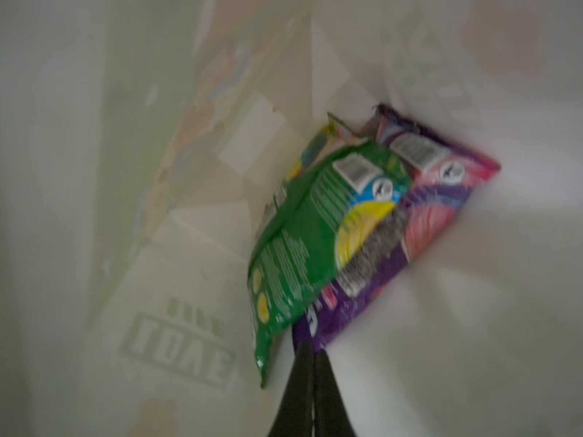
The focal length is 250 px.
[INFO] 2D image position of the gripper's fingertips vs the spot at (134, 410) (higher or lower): Higher.
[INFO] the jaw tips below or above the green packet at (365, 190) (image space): Below.
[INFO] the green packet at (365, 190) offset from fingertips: Right by 0.032 m, up by 0.033 m, forward by 0.085 m.
